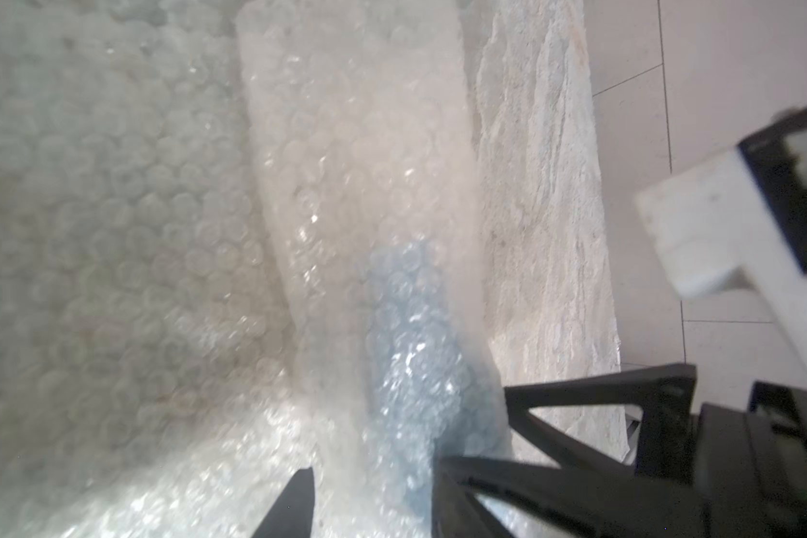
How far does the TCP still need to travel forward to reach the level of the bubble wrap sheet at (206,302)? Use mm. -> The fingertips would draw level with the bubble wrap sheet at (206,302) after a forward move of 43 mm.
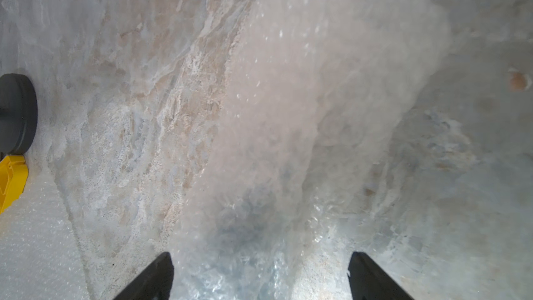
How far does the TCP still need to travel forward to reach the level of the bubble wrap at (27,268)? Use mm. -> The fingertips would draw level with the bubble wrap at (27,268) after a forward move of 135 mm.
